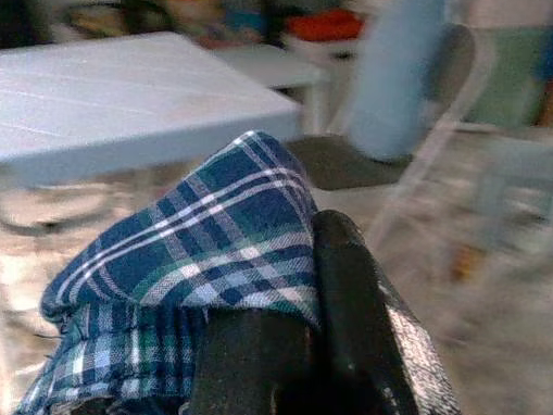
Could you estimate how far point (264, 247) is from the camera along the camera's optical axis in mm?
71

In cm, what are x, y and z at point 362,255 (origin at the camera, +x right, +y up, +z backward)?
(1.4, -0.8, -7.5)

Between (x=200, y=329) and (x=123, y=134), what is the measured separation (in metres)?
0.50

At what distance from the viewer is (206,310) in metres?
0.07

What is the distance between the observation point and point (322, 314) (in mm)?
66

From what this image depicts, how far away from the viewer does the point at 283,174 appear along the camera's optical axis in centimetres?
8.3

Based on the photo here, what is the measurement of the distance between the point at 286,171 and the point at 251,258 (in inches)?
0.84

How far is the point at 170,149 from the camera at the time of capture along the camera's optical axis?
55.1cm

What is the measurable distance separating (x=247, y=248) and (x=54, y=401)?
47mm

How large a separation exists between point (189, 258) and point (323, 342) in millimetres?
26

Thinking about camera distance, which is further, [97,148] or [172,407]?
[97,148]

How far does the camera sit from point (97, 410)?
78 millimetres

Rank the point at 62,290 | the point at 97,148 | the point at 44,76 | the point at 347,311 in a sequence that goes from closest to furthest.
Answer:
the point at 347,311
the point at 62,290
the point at 97,148
the point at 44,76

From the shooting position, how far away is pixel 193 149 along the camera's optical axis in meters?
0.56

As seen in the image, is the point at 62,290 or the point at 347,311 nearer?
the point at 347,311

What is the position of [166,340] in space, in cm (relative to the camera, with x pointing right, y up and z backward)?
(-1.9, -2.3, -7.5)

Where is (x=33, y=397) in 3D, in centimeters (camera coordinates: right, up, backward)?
(-4.7, -3.7, -8.3)

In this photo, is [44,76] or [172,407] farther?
[44,76]

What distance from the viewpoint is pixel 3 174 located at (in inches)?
18.76

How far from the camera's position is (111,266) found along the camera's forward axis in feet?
0.26

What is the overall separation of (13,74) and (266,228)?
96.8 cm

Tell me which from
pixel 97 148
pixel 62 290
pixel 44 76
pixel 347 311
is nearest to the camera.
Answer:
pixel 347 311
